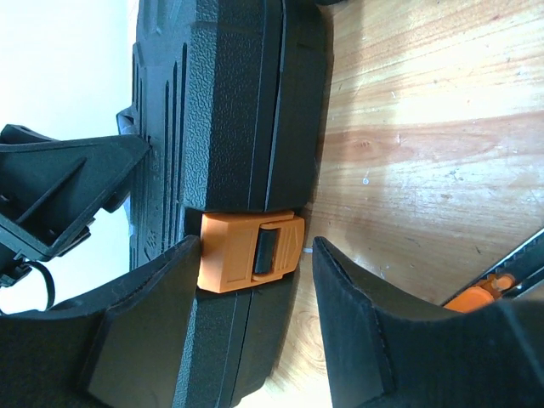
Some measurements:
A string stretched from the spot at x=189, y=275 to the spot at x=498, y=93 would measure 12.4 centimeters.
A string stretched from the spot at x=495, y=213 to the spot at x=347, y=102 would measure 7.8 centimeters.
A string stretched from the spot at x=312, y=16 to the spot at x=68, y=231 would measure 16.5 centimeters.
Of the spot at x=68, y=231 and the spot at x=347, y=102, the camera is farther from the spot at x=68, y=231.
